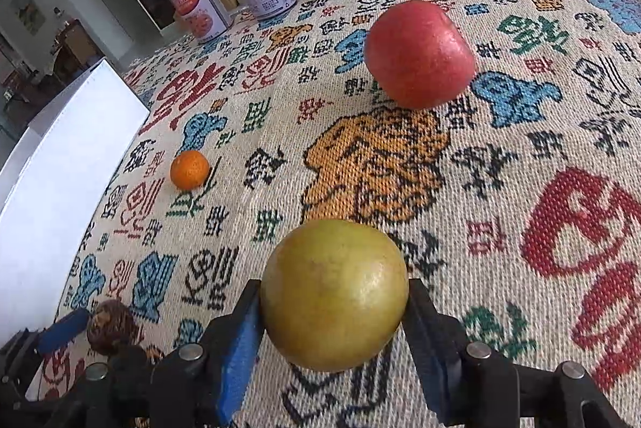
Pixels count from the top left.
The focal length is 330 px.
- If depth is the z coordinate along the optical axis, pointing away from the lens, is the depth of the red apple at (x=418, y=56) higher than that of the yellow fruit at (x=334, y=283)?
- Yes
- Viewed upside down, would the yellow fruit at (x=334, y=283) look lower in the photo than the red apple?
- No
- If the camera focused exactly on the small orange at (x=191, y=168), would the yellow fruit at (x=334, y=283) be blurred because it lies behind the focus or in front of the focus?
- In front of the focus
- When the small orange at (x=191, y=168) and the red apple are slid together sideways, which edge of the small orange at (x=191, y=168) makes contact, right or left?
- Right
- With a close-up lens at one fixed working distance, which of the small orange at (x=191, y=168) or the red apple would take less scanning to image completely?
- The small orange
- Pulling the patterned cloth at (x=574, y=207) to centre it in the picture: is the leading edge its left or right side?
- Left
